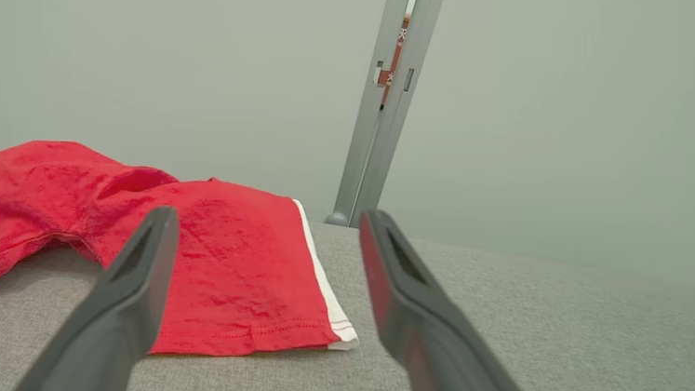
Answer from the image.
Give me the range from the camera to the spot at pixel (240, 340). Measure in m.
About 0.282 m.
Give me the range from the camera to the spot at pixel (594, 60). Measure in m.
About 0.762 m.
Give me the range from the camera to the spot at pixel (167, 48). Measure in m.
About 0.664 m.
